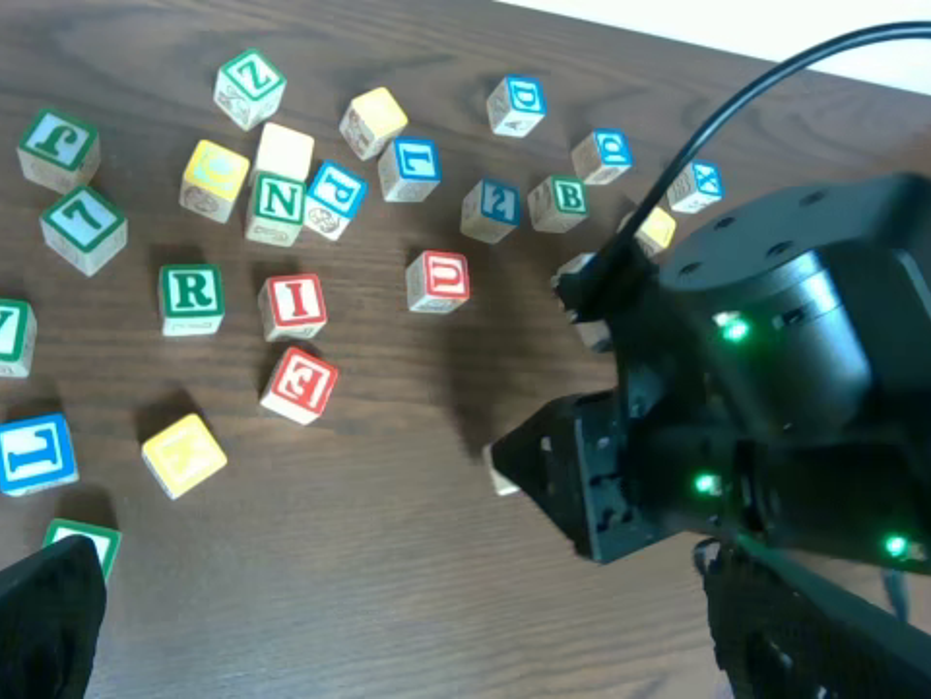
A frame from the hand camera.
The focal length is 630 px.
- Is the yellow cube @ (183, 455) currently to the right of your hand?
= no
- Left or right: which lateral move takes the gripper away from the blue-faced cube @ (32, 443)?
= right
